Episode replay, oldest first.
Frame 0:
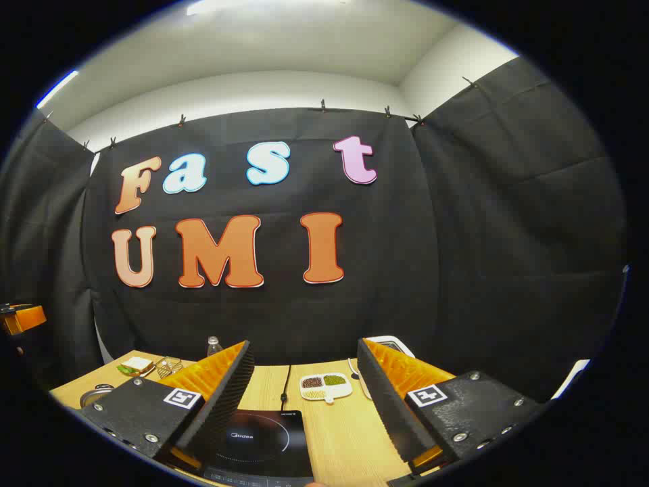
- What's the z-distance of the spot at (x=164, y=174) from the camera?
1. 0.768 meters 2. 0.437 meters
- 1
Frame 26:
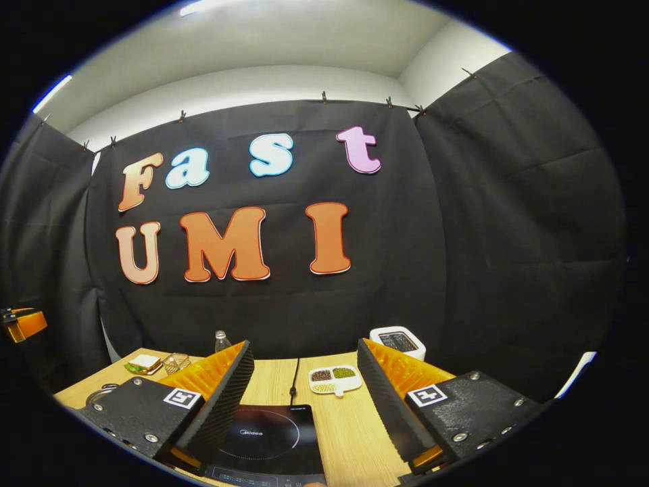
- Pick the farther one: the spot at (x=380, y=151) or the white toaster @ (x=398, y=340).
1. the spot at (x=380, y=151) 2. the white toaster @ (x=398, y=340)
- 1
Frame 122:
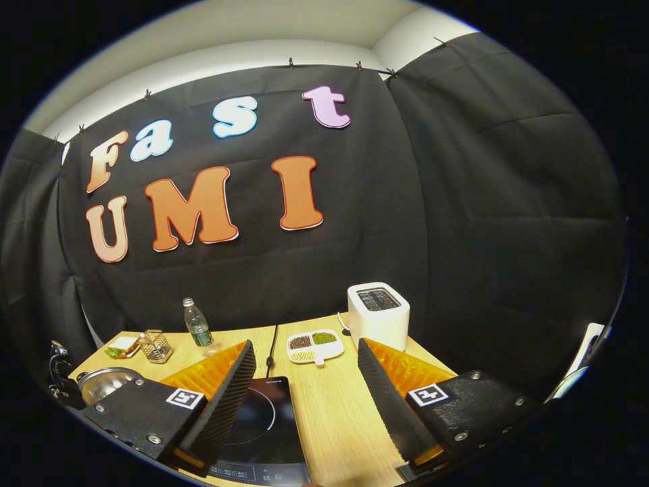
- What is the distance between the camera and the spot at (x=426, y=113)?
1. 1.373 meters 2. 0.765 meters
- 2
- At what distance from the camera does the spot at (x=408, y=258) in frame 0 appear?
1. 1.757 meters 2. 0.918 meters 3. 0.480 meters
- 2
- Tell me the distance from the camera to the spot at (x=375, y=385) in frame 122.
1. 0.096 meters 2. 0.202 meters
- 1
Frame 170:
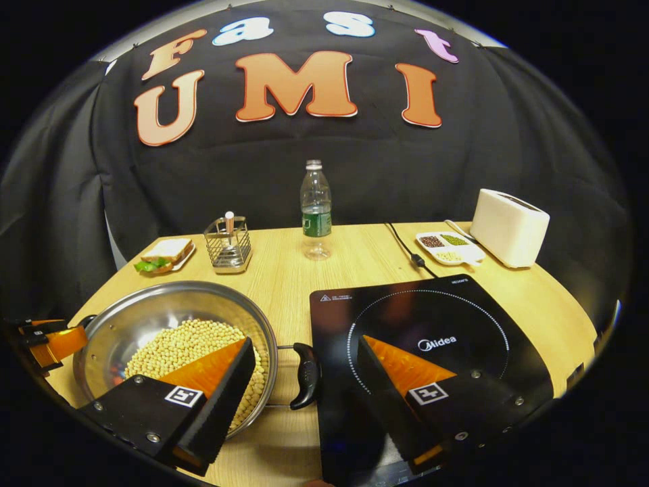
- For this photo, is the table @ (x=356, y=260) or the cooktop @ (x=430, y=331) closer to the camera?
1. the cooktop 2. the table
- 1
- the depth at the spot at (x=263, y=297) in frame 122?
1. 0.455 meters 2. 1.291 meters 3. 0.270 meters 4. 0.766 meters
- 4
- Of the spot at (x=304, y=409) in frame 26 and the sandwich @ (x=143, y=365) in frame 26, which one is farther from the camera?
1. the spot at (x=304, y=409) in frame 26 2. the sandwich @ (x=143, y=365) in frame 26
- 2
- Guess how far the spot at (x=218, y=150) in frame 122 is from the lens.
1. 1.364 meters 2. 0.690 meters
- 2
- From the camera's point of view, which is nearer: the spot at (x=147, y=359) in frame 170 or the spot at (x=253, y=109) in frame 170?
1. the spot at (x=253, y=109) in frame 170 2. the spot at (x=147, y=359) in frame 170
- 2
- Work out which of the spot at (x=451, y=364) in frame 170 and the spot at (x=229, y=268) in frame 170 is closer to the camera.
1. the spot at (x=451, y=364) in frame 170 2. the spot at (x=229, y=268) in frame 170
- 1
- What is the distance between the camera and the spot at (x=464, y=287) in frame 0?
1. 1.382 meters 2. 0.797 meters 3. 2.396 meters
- 2
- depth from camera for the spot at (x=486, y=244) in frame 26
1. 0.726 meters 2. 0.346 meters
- 1
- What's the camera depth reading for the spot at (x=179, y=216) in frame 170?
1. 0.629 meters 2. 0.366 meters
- 1
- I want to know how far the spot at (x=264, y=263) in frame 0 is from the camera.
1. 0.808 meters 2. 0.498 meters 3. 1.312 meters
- 1
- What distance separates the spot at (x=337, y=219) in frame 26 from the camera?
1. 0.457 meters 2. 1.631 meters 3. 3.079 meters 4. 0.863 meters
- 4
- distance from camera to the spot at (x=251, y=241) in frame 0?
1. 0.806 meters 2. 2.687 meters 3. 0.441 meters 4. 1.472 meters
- 1
